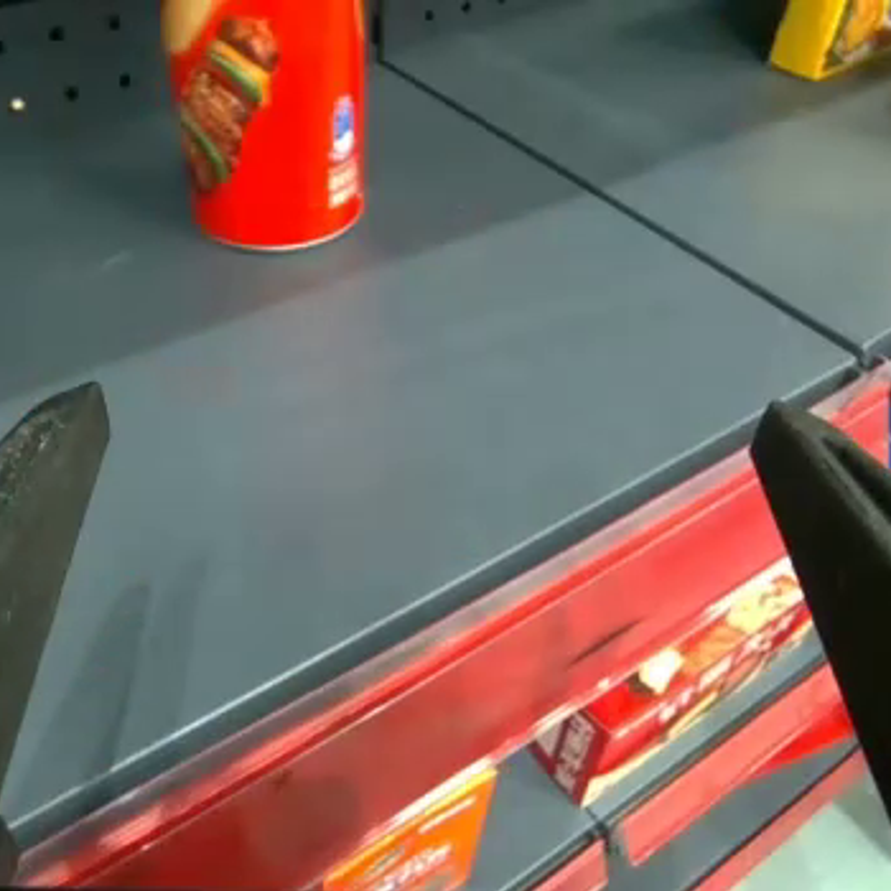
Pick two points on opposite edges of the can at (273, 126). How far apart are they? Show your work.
Physical size ~ 6.7 cm
Edges: (182, 126), (362, 126)
Size in pixels = 362 - 182 = 180 px
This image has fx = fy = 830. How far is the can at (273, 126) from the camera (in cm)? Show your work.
Distance = focal length * physical size / size in pixels = 830 * 6.7 / 180 = 30.9 cm
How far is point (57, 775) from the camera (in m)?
0.182
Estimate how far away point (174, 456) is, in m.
0.249
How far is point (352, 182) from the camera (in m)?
0.324
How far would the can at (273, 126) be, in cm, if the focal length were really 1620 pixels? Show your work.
Distance = focal length * physical size / size in pixels = 1620 * 6.7 / 180 = 60.3 cm
